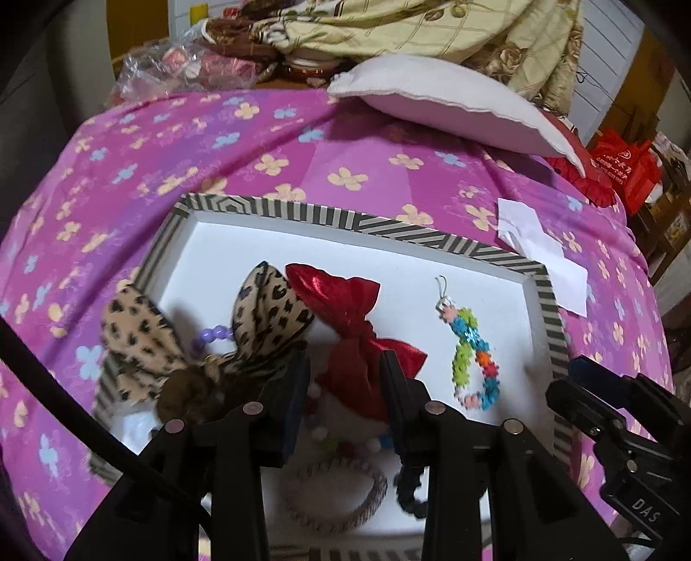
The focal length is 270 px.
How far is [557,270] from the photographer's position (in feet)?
0.729

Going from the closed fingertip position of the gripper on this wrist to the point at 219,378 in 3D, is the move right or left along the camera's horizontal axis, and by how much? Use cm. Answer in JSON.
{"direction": "left", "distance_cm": 6.7}

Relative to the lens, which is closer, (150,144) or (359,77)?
(359,77)

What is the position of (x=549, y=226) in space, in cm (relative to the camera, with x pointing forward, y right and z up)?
(29.6, 29.7, 9.3)

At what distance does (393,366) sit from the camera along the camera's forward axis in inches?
4.13

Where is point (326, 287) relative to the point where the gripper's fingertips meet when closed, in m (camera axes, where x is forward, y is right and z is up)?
(0.039, -0.012, 0.036)

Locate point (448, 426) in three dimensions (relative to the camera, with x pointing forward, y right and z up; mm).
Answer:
(67, 30, -40)

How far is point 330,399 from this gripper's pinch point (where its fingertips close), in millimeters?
44

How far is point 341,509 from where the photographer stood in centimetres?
12.3

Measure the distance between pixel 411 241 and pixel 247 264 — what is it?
5.18 inches

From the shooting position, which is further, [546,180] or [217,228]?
[546,180]

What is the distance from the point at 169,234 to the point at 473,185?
345mm

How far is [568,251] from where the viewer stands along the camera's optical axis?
281 mm

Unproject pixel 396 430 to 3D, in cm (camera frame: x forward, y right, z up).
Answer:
(7.8, 1.7, -4.6)

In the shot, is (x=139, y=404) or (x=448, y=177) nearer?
(x=139, y=404)

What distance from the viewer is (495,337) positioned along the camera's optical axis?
0.196 metres

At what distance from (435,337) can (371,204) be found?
0.141 m

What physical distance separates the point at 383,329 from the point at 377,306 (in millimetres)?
19

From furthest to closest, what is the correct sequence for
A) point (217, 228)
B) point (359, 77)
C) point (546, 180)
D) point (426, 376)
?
point (546, 180)
point (359, 77)
point (217, 228)
point (426, 376)

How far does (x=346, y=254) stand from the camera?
0.213 metres

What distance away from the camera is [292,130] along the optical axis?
0.941ft

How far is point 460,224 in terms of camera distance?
25.9cm

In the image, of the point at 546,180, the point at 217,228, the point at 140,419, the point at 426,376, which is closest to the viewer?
the point at 140,419

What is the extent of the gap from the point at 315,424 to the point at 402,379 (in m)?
0.083

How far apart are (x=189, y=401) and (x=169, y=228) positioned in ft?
0.459

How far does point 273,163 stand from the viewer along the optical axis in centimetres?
26.7

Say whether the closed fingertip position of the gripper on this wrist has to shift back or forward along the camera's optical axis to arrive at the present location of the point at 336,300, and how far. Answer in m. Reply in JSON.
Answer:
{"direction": "forward", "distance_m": 0.037}
